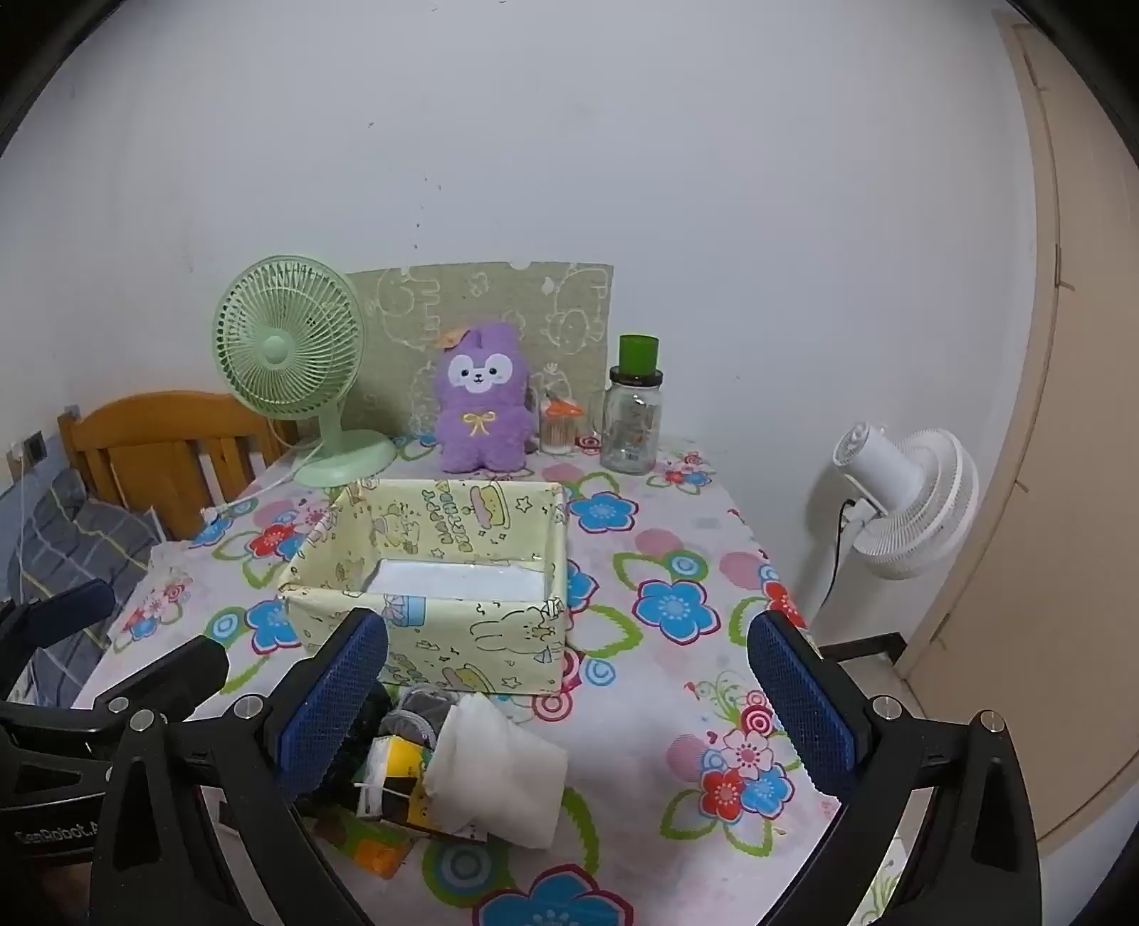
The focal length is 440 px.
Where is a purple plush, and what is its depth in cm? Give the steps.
Position in the image: (484, 422)
Edge pixels: (437, 398), (525, 396)
Apparent span = √((525 − 437)² + (398 − 396)²) = 88 px
Real span ≈ 12.5 cm
Distance = focal length × real span / apparent span = 440 × 12.5 / 88 = 62.5 cm
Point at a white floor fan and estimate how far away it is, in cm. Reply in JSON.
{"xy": [915, 512], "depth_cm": 54.7}
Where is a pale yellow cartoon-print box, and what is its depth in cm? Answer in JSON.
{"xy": [496, 647], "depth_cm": 26.0}
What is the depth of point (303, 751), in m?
0.059
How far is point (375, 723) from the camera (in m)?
0.228
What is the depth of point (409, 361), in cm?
66.5
